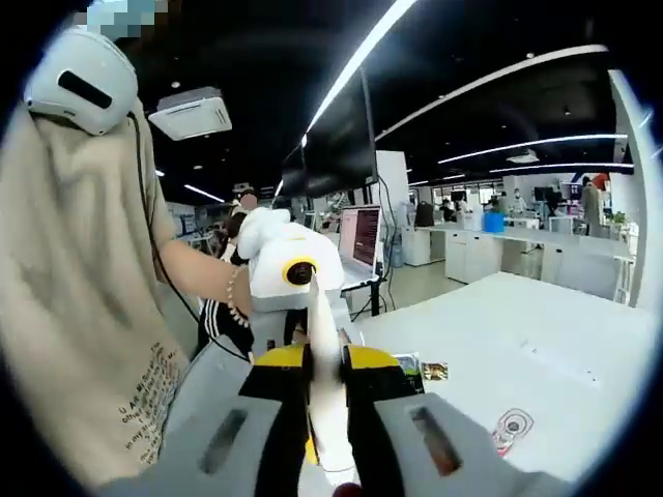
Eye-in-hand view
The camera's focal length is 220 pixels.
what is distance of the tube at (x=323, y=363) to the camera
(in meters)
0.10 m.

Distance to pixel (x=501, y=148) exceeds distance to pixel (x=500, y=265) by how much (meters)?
1.07 m.

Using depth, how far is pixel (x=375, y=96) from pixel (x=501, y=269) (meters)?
2.90 m.

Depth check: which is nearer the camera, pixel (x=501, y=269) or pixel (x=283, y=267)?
Pixel (x=283, y=267).

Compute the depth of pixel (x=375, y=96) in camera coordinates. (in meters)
2.43 m.

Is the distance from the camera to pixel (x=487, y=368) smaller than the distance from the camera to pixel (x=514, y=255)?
Yes.

